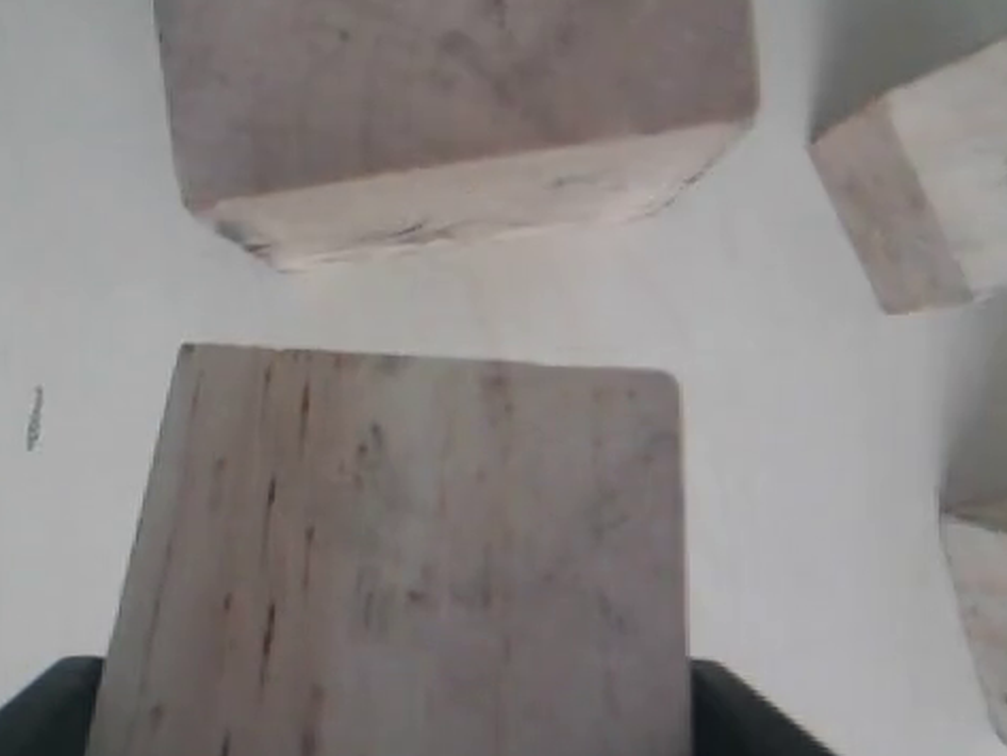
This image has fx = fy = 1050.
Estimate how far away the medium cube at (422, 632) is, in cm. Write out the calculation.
Physical size ~ 5.3 cm
Opposite edges: (121, 607), (687, 655)
Size in pixels = sqrt((687 - 121)**2 + (655 - 607)**2) = 568 px
Distance = focal length * physical size / size in pixels = 1050 * 5.3 / 568 = 9.8 cm
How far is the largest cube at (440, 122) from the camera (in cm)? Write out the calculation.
Physical size ~ 7.7 cm
Opposite edges: (171, 122), (750, 122)
Size in pixels = 750 - 171 = 579 px
Distance = focal length * physical size / size in pixels = 1050 * 7.7 / 579 = 14.0 cm
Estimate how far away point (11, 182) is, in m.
0.23
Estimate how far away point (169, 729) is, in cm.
9.4
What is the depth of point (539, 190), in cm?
16.8
